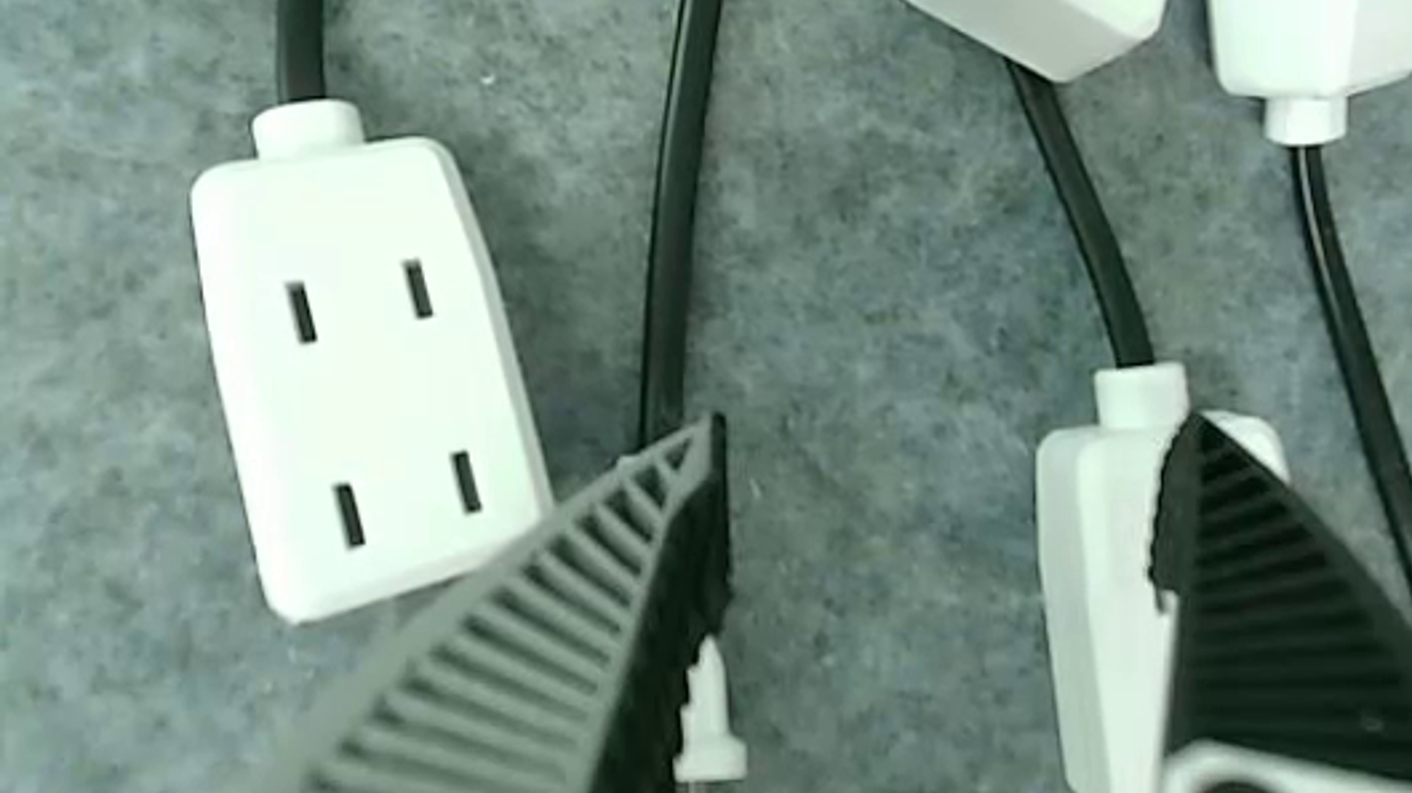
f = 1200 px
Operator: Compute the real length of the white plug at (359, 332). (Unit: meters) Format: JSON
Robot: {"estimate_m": 0.055}
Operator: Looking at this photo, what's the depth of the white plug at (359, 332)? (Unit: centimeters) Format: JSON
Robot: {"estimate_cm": 13.0}
